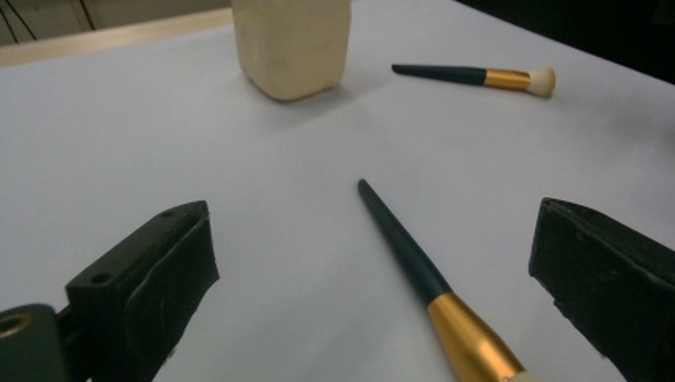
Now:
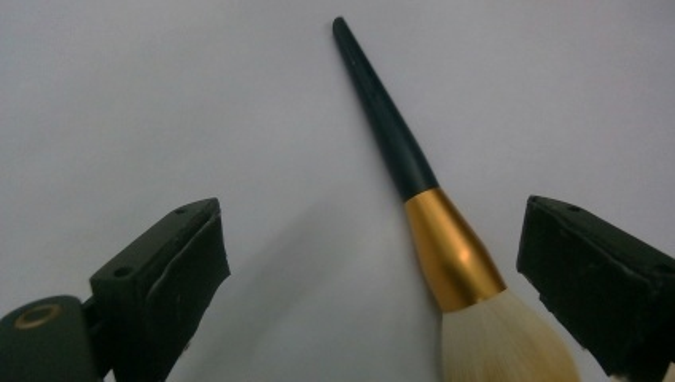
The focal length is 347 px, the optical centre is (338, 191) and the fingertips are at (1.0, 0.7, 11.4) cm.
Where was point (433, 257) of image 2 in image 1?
[457, 350]
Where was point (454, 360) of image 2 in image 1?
out of view
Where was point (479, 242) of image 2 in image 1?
[494, 334]
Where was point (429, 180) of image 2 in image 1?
[444, 287]
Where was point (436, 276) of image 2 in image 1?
[462, 365]
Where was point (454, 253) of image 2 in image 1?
[474, 344]
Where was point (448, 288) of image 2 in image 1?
[473, 374]
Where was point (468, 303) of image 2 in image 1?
out of view
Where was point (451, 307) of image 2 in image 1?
out of view
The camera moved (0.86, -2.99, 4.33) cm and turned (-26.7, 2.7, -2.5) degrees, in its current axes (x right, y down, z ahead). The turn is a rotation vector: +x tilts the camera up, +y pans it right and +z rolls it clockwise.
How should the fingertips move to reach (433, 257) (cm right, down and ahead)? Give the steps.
Same point in image 1: (457, 350)
Lens distortion: small
Corrected for the turn = (457, 350) rotated by (26.7, -2.7, 2.5) degrees = (426, 182)
Shift in y = 182 - 257 = -75 px
Pixels from centre = 182 - 191 = -9 px
Depth = (focal length * move down - pixels from centre * move ahead) / shift = (347 * (-2.99) - (-9) * 4.33) / (-75) = (-1037.53 - (-38.97)) / (-75) = -998.56 / (-75) = 13.3 cm
Right of the camera = (x - centre x) * depth / focal length = (433 - 338) * 13.3 / 347 = 3.6 cm
Down from the camera = (y - centre y) * depth / focal length = (257 - 191) * 13.3 / 347 = 2.5 cm
Offset = (right, down, depth) - fingertips = (3.6, 2.5, 13.3) - (1.0, 0.7, 11.4) = (2.6, 1.8, 1.9) cm
Between the fingers? no
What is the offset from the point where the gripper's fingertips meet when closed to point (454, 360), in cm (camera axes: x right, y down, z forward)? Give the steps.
Same point in image 1: out of view, so can't triangulate
Depth by eye ~ 12.4 cm
Right of the camera = (x - centre x) * depth / focal length = (454 - 338) * 12.4 / 347 = 4.1 cm
Down from the camera = (y - centre y) * depth / focal length = (360 - 191) * 12.4 / 347 = 6.0 cm
Offset = (right, down, depth) - fingertips = (4.1, 6.0, 12.4) - (1.0, 0.7, 11.4) = (3.1, 5.3, 1.0) cm
Between the fingers? no
